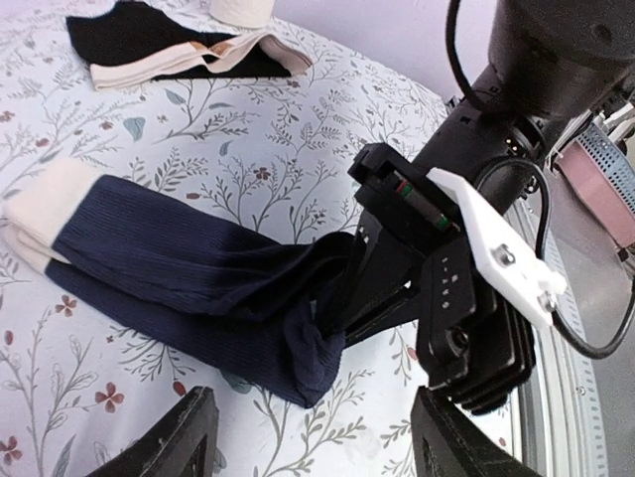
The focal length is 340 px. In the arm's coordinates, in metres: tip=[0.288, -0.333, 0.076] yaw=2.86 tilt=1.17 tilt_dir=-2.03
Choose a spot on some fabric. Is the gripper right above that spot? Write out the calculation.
Fabric: at (131, 45)
Where the gripper would land: (256, 428)
Error right in the picture ≈ -0.193 m
Error up in the picture ≈ 0.335 m
Picture right, in the arm's axes = (cos(yaw), sin(yaw)) = (cos(2.86), sin(2.86)) = (-0.961, 0.278)
Picture up, in the arm's axes = (-sin(yaw), cos(yaw)) = (-0.278, -0.961)
Move = error right × picture right + error up × picture up = -0.193 × (-0.961, 0.278) + 0.335 × (-0.278, -0.961) = (0.092, -0.376) m
Target = tip + move = (0.288, -0.333) + (0.092, -0.376) = (0.380, -0.709) m
Distance to move = √(0.092² + (-0.376)²) = 0.387 m
Lined up (within 0.02 m)? 0.387 ≥ 0.02, so no
